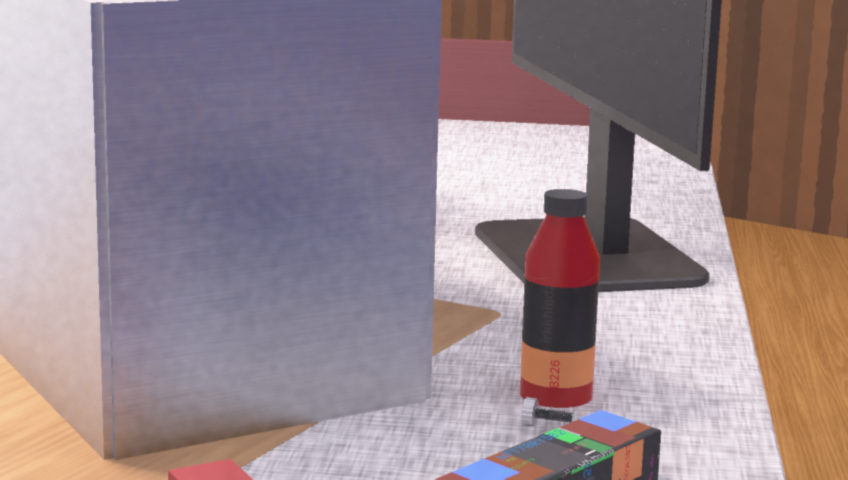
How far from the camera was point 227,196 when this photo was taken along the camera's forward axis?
3.387ft

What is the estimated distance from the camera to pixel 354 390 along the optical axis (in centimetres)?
111.7

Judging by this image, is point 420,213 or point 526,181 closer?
point 420,213

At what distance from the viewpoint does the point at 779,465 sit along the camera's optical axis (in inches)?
41.56

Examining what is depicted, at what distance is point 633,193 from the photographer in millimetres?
1772

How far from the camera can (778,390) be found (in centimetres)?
343.5

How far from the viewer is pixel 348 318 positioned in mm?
1101

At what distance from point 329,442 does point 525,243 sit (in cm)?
49.5

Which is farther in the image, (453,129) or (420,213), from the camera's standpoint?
(453,129)

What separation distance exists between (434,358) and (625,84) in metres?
0.316

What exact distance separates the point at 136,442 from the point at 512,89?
1.173 meters

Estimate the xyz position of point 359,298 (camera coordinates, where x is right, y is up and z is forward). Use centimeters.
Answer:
(-4.4, -4.0, 110.1)

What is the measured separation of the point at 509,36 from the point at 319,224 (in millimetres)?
4155

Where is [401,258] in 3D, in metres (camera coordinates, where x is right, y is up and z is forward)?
(-0.015, -0.013, 1.111)

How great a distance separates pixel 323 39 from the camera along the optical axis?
104.0 centimetres

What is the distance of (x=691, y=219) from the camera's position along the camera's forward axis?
1.668 meters

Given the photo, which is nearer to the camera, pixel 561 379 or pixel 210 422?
pixel 210 422
